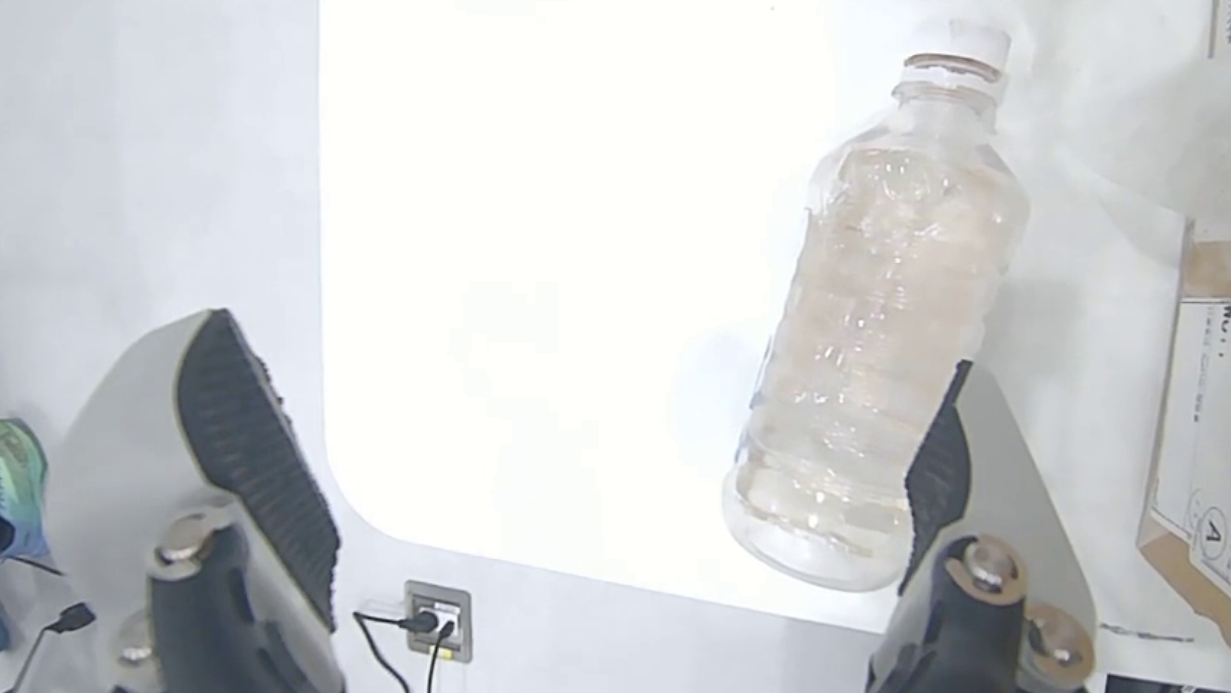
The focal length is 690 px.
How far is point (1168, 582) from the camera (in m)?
0.236
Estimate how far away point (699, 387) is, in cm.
28.5
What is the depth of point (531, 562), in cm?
31.8
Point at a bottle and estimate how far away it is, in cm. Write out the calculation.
Pixel: (912, 208)
Opposite edges: (790, 573), (979, 26)
Span in pixels = √((979 - 790)² + (573 - 26)²) = 579 px
Real span ≈ 17.8 cm
Depth = focal length × real span / span in pixels = 690 × 17.8 / 579 = 21.2 cm
